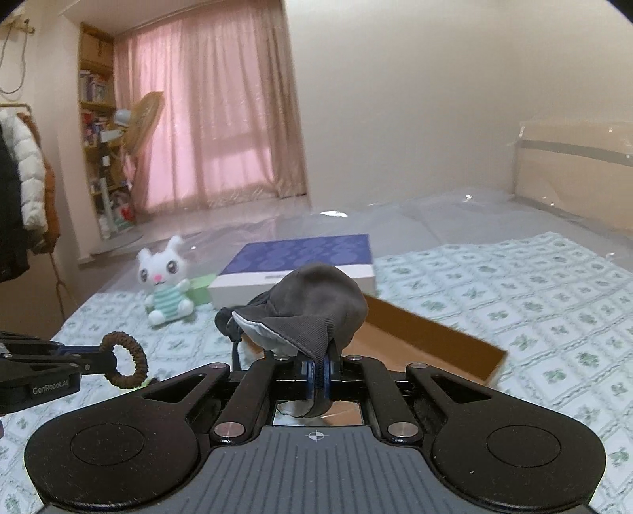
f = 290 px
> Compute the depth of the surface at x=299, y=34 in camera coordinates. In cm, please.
Around 108.4 cm
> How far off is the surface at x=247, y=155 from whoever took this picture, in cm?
Around 198.4 cm
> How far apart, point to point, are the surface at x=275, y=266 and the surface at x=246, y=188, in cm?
Around 158.2 cm
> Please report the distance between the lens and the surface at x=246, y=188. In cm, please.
Around 207.0 cm
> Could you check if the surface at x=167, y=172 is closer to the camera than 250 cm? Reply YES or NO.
YES
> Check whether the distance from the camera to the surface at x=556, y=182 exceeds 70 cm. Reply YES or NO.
YES
